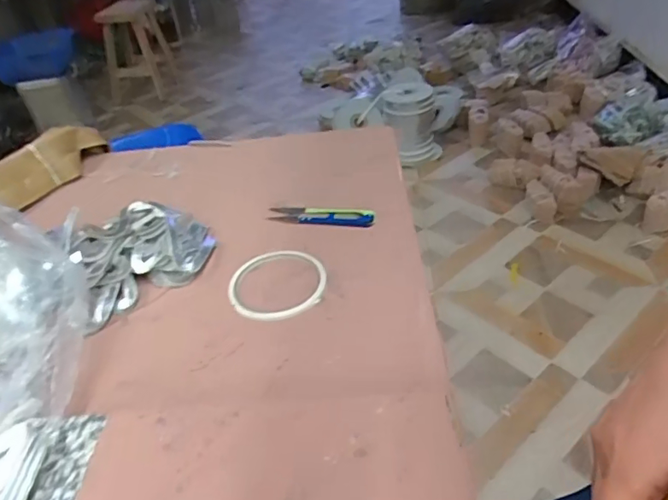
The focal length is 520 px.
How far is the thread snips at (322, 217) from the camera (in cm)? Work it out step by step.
Edges: (270, 211), (375, 217)
Physical size ≈ 11.4 cm
Apparent size = √((375 − 270)² + (217 − 211)²) = 105 px
Distance = focal length × physical size / apparent size = 520 × 11.4 / 105 = 56.5 cm
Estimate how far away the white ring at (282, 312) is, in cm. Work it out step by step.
Edges: (227, 286), (326, 285)
Physical size ≈ 9.1 cm
Apparent size = √((326 − 227)² + (286 − 285)²) = 99 px
Distance = focal length × physical size / apparent size = 520 × 9.1 / 99 = 47.8 cm
